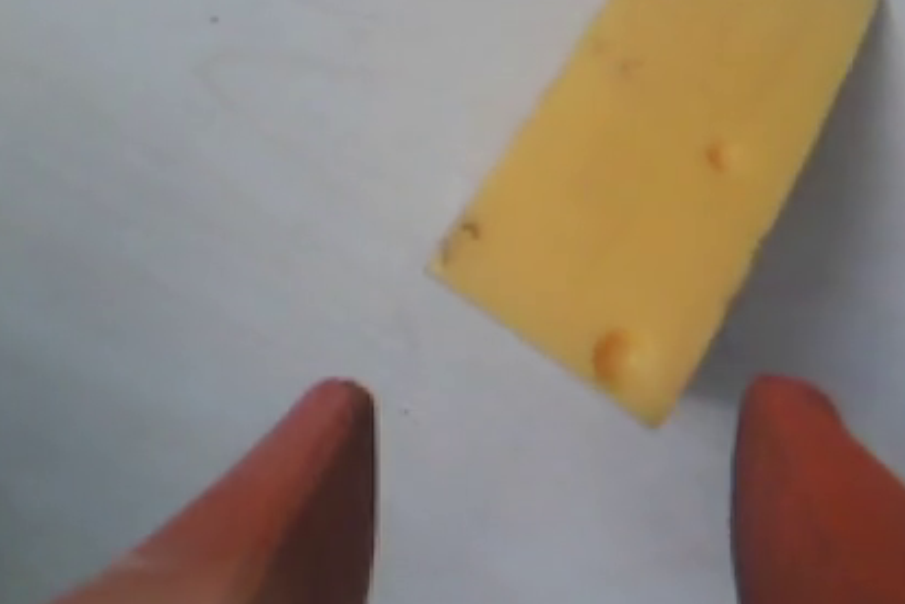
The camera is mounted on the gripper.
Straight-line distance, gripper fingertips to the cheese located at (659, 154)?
3.8 centimeters
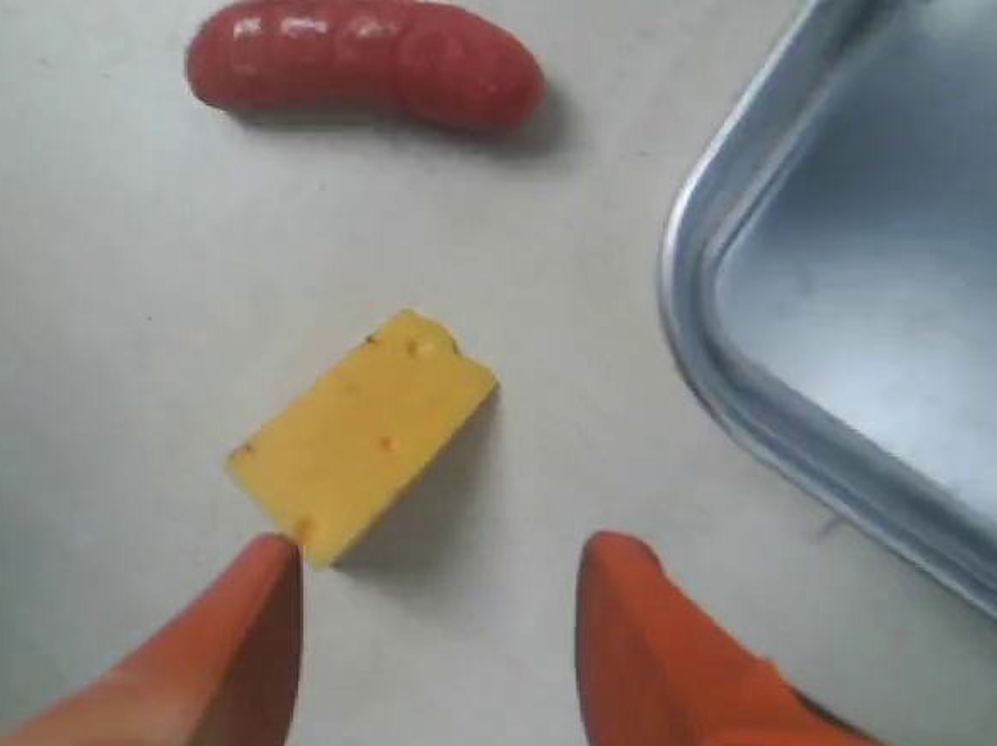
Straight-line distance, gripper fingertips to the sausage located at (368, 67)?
14.0 centimeters
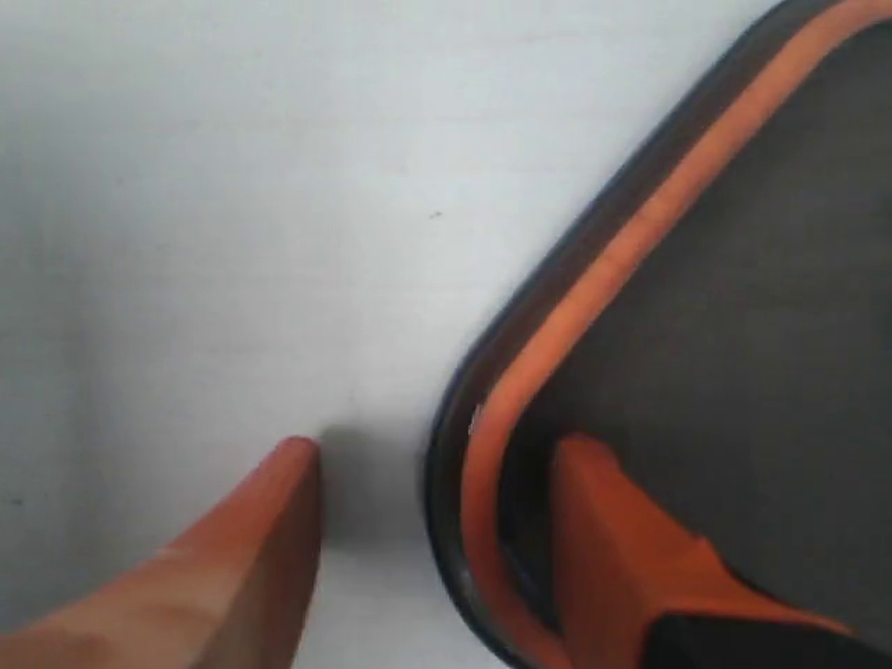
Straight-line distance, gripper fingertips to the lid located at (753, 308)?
6.9 centimeters
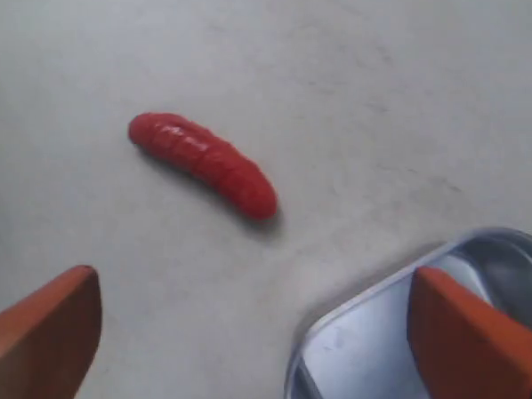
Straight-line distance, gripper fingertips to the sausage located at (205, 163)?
12.7 centimeters
